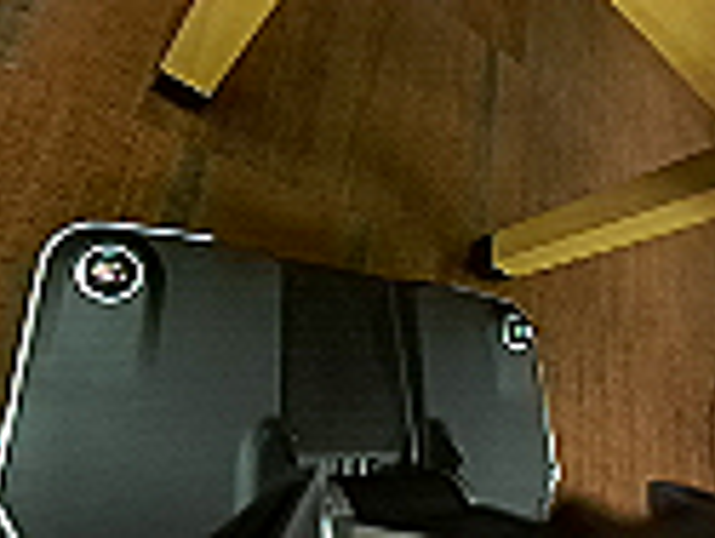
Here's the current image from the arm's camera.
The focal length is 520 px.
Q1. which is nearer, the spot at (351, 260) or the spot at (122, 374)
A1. the spot at (122, 374)

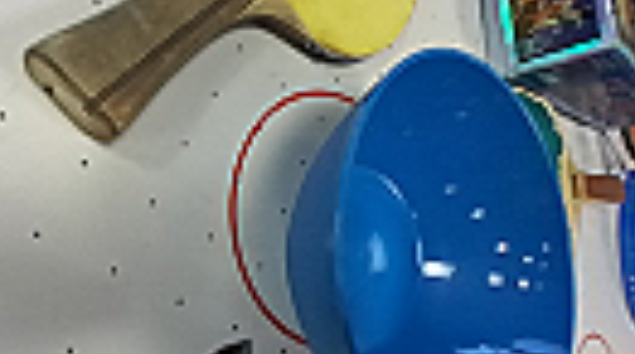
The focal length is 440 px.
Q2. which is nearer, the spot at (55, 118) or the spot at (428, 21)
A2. the spot at (55, 118)

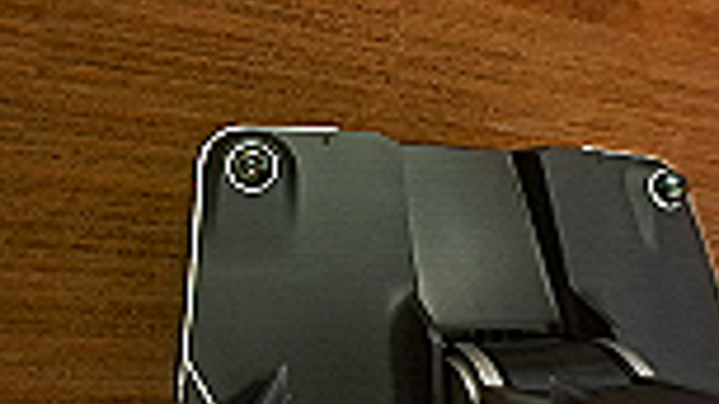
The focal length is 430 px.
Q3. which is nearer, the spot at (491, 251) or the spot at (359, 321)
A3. the spot at (359, 321)

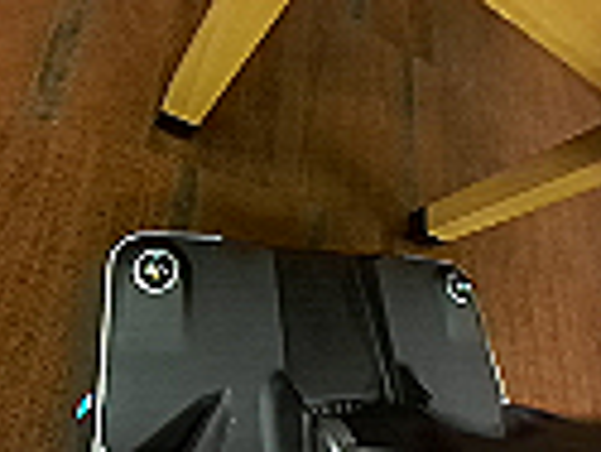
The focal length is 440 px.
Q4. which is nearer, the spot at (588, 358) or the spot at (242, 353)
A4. the spot at (242, 353)

